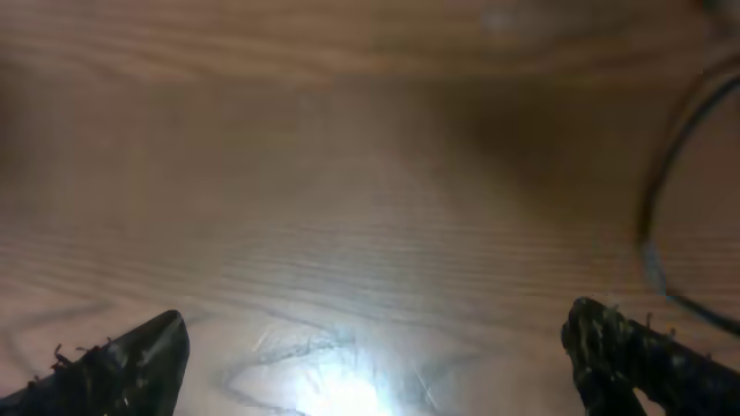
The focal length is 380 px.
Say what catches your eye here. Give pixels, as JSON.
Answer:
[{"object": "thin dark cord", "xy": [649, 217]}]

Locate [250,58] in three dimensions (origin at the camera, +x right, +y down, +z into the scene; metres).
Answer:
(-0.089, -0.113, 0.285)

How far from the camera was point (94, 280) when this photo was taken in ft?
0.955

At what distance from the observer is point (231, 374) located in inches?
10.56

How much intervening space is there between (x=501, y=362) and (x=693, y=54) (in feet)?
0.766

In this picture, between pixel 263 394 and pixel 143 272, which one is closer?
pixel 263 394

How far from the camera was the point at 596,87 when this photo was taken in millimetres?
246

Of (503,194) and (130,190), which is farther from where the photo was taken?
(130,190)

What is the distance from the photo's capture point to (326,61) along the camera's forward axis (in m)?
0.276

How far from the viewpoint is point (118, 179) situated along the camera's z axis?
0.967 ft

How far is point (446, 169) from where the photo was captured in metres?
0.257

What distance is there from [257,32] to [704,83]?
1.011 ft

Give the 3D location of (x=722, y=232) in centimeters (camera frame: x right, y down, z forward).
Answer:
(21.9, 1.6, 22.9)

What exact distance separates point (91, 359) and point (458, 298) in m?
0.215

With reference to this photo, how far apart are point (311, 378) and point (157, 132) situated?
8.67 inches

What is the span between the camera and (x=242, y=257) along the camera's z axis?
0.274m

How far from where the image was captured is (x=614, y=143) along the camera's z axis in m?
0.242
